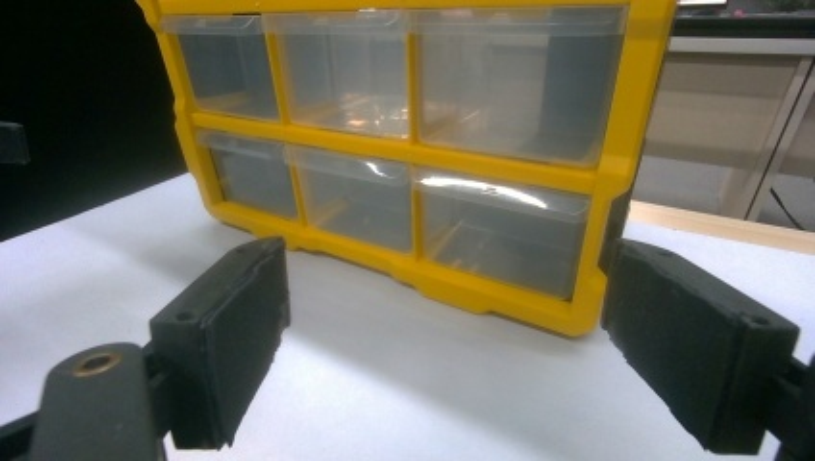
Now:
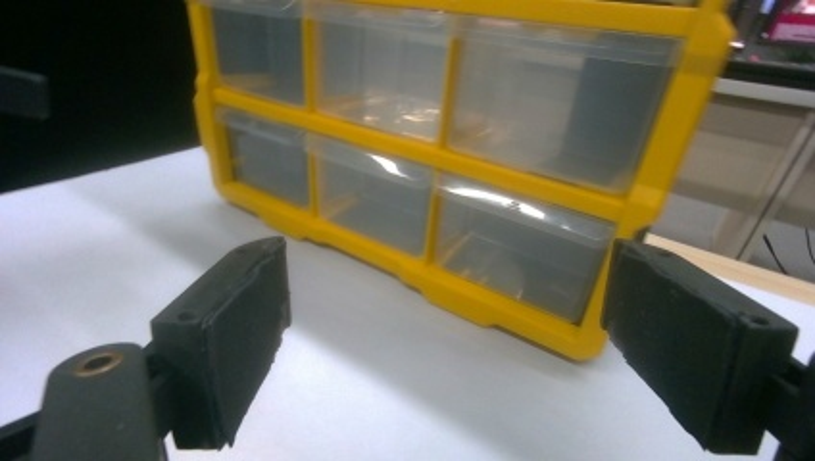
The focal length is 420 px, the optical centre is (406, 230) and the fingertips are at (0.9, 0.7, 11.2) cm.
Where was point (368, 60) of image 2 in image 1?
[338, 66]
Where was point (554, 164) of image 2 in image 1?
[531, 145]
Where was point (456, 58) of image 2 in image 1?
[415, 53]
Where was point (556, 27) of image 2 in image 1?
[504, 10]
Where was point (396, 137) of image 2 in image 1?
[370, 139]
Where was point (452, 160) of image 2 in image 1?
[426, 154]
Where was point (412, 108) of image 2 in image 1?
[389, 107]
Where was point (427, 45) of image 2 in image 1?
[393, 43]
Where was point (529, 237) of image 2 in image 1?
[514, 220]
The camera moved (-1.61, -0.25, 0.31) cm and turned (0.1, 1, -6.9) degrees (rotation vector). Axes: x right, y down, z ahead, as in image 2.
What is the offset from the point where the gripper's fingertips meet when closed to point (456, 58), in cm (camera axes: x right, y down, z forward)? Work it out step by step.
Match in image 1: (415, 53)
Lens distortion: small
With the camera's turn undone = (415, 53) rotated by (-0.1, -1, 6.9) degrees = (429, 56)
Disparity in x = 429 - 456 = -27 px
Pixels from centre = 429 - 406 = 23 px
Depth = (focal length × move right - pixels from centre × move ahead) / disparity = (420 × (-1.61) - 23 × 0.31) / (-27) = (-676.2 - 7.13) / (-27) = -683.33 / (-27) = 25.3 cm
Right of the camera = (x - centre x) × depth / focal length = (456 - 406) × 25.3 / 420 = 3.0 cm
Down from the camera = (y - centre y) × depth / focal length = (58 - 230) × 25.3 / 420 = -10.4 cm
Offset = (right, down, depth) - fingertips = (3.0, -10.4, 25.3) - (0.9, 0.7, 11.2) = (2.1, -11.1, 14.1) cm
Would closing now pinch that exact spot? no
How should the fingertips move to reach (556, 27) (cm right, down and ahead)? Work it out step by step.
Match in image 1: (504, 10)
Lens distortion: small
With the camera's turn undone = (504, 10) rotated by (-0.1, -1, 6.9) degrees = (522, 25)
Disparity in x = 522 - 556 = -34 px
Pixels from centre = 522 - 406 = 116 px
Depth = (focal length × move right - pixels from centre × move ahead) / disparity = (420 × (-1.61) - 116 × 0.31) / (-34) = (-676.2 - 35.96) / (-34) = -712.16 / (-34) = 20.9 cm
Right of the camera = (x - centre x) × depth / focal length = (556 - 406) × 20.9 / 420 = 7.5 cm
Down from the camera = (y - centre y) × depth / focal length = (27 - 230) × 20.9 / 420 = -10.1 cm
Offset = (right, down, depth) - fingertips = (7.5, -10.1, 20.9) - (0.9, 0.7, 11.2) = (6.6, -10.8, 9.7) cm
Would closing now pinch that exact spot? no
